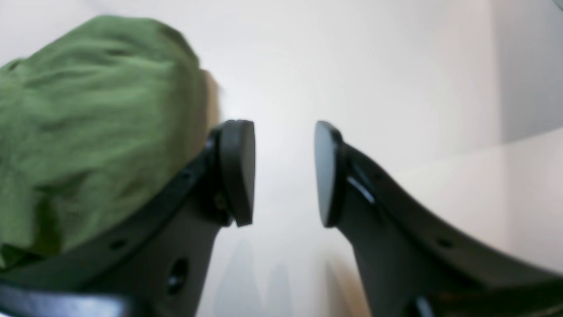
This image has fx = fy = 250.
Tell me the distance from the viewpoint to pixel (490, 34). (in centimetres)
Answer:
Maybe 24.0 centimetres.
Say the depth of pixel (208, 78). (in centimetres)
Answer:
The depth is 24.2 centimetres.
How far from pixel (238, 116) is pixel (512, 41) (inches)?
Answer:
Estimated: 10.7 inches.
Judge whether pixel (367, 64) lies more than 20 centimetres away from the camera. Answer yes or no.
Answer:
Yes
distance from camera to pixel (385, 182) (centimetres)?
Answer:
The depth is 7.5 centimetres.
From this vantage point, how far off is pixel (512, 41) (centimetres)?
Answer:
I'd say 23.5 centimetres.
